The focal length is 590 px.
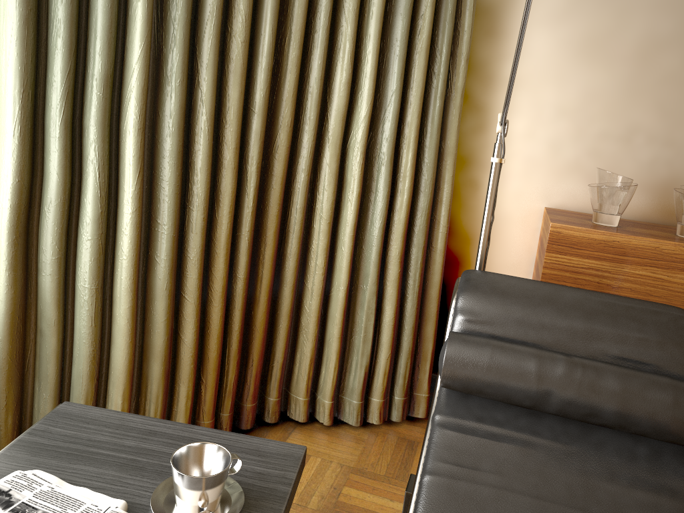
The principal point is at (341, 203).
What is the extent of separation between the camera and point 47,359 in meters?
1.68

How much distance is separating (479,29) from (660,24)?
0.65 metres

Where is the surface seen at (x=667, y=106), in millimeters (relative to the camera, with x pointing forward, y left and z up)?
(2204, -1216, 362)

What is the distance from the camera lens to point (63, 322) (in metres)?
1.69

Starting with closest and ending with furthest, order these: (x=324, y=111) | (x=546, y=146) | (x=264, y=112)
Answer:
1. (x=264, y=112)
2. (x=324, y=111)
3. (x=546, y=146)

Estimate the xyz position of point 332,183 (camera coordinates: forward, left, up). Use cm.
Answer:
(205, 3, 7)

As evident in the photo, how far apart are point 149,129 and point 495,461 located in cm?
126

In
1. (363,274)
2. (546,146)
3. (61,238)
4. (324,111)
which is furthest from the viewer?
(546,146)

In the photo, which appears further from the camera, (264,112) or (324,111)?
(324,111)

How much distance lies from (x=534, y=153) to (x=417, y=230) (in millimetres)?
592

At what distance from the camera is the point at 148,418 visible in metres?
1.20

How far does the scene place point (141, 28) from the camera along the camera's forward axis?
159 centimetres

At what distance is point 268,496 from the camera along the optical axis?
39.6 inches

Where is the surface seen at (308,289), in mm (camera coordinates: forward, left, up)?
(2122, 119, -310)

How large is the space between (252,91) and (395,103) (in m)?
0.51

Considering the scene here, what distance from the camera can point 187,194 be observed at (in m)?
1.79

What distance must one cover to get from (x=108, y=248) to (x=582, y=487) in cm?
137

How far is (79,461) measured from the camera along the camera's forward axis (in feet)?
3.41

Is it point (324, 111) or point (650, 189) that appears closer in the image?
point (324, 111)

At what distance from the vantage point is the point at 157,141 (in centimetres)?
171

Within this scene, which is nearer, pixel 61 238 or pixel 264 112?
pixel 61 238

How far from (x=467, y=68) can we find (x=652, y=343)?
1363mm

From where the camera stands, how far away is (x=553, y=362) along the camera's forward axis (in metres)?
1.28
